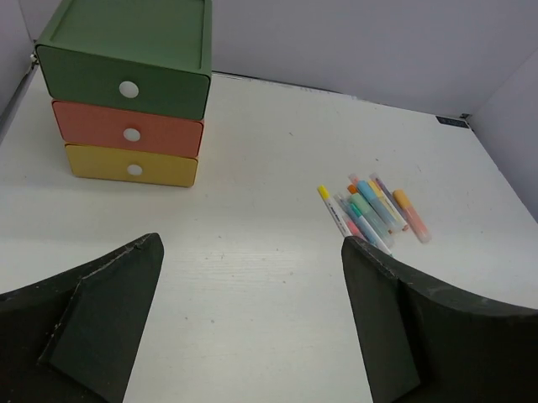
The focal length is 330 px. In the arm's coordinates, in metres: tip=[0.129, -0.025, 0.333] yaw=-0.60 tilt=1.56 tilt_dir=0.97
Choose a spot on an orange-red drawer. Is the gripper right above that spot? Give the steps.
Orange-red drawer: pixel (90, 125)
Where the gripper would land: (180, 381)
Offset right in the image ≈ -0.174 m
Offset up in the image ≈ 0.270 m
Image right, in the arm's axes = (cos(yaw), sin(yaw)) = (cos(-0.60), sin(-0.60)) = (0.825, -0.565)
Image up, in the arm's axes = (-sin(yaw), cos(yaw)) = (0.565, 0.825)
Move = offset right × image right + offset up × image up = -0.174 × (0.825, -0.565) + 0.270 × (0.565, 0.825) = (0.009, 0.321) m
Goal = tip + move = (0.129, -0.025) + (0.009, 0.321) = (0.138, 0.296) m
Distance to move = √(0.009² + 0.321²) = 0.321 m
Lined up (within 0.02 m)? 0.321 ≥ 0.02, so no
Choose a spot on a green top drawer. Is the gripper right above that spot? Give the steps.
Green top drawer: pixel (135, 54)
Where the gripper would land: (180, 381)
Offset right in the image ≈ -0.120 m
Offset up in the image ≈ 0.287 m
Image right, in the arm's axes = (cos(yaw), sin(yaw)) = (cos(-0.60), sin(-0.60)) = (0.825, -0.565)
Image up, in the arm's axes = (-sin(yaw), cos(yaw)) = (0.565, 0.825)
Move = offset right × image right + offset up × image up = -0.120 × (0.825, -0.565) + 0.287 × (0.565, 0.825) = (0.063, 0.305) m
Goal = tip + move = (0.129, -0.025) + (0.063, 0.305) = (0.192, 0.280) m
Distance to move = √(0.063² + 0.305²) = 0.311 m
Lined up (within 0.02 m)? 0.311 ≥ 0.02, so no
